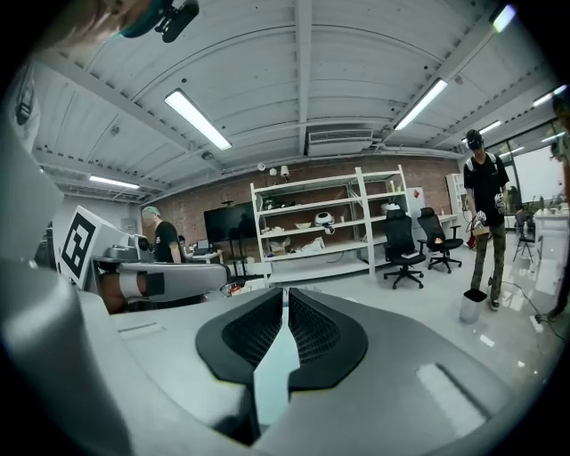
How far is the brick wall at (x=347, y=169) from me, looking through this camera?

279.1 centimetres

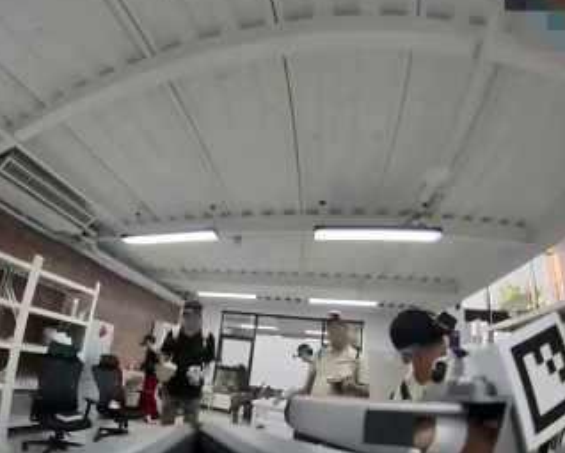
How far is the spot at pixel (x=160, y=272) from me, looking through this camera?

476.3 centimetres

